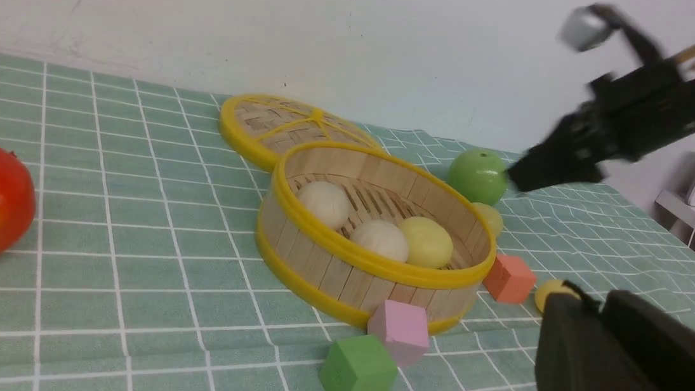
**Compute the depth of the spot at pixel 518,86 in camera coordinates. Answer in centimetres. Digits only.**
96.6

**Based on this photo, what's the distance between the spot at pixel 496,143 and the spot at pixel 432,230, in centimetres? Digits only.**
55.7

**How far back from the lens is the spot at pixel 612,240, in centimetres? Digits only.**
86.5

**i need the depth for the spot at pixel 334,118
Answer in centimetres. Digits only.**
80.3

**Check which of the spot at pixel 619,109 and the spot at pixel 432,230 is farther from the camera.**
spot at pixel 432,230

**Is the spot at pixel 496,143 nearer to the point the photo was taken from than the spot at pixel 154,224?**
no

